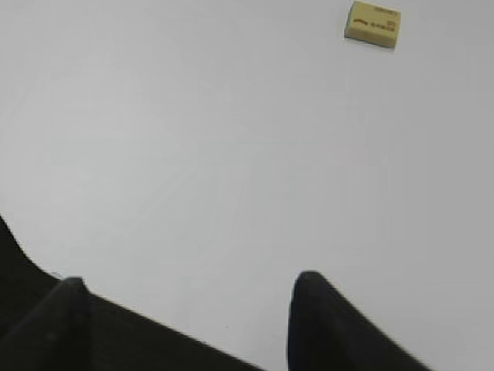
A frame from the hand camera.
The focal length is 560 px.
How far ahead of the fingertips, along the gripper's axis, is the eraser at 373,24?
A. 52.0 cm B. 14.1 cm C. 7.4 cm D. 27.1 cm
D
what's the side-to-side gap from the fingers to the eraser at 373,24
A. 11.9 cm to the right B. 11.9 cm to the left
A
